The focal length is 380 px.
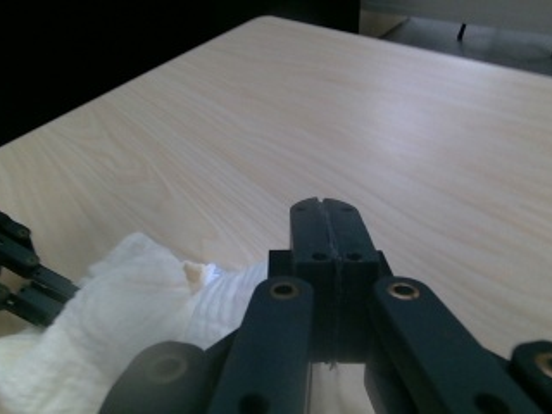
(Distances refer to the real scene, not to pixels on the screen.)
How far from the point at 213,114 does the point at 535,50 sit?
1.73 m

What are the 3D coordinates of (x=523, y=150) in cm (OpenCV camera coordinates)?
(20.0, -4.5, 29.5)

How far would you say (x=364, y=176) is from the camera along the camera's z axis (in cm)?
31.3

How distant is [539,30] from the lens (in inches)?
47.94

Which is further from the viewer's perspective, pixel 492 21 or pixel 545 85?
pixel 492 21

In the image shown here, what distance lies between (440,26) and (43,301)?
2.18 metres

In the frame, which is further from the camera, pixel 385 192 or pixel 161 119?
pixel 161 119

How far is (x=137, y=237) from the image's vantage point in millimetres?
311

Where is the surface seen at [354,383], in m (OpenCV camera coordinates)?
(0.043, 0.096, 0.201)

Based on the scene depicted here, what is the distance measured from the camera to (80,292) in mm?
248

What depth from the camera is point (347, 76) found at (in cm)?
43.7

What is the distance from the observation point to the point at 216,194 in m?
0.34

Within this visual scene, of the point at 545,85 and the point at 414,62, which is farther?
the point at 414,62

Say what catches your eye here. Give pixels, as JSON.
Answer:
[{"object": "cloth", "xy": [119, 302]}]

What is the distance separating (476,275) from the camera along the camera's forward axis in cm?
23.1

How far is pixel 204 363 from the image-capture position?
57 mm

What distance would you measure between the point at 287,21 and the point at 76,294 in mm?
522

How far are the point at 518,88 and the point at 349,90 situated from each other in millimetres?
165
